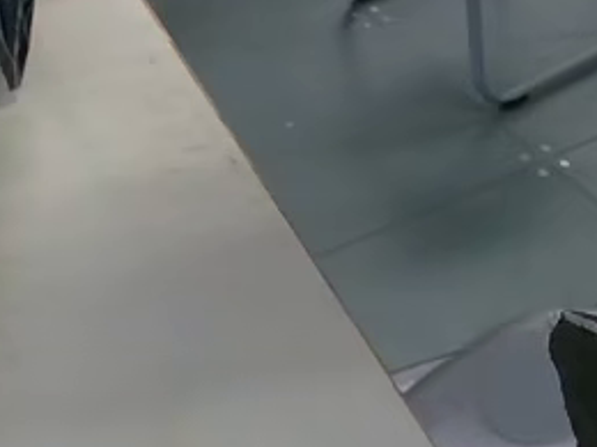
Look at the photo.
Estimate the camera's range to the spot at pixel (327, 285). (Unit: millimeters)
306
Estimate the camera's range to the spot at pixel (1, 159). (Unit: millimeters)
348
Estimate the camera's range to the spot at pixel (125, 118). (Unit: millimeters)
365
Estimate the camera's range to the spot at pixel (102, 79). (Unit: millimeters)
382
Estimate the camera's range to the spot at pixel (260, 319). (Unit: millimeters)
296
Estimate the camera's range to the spot at pixel (63, 184). (Unit: millimeters)
339
What is the depth value of the spot at pixel (17, 310), in millimeters?
297
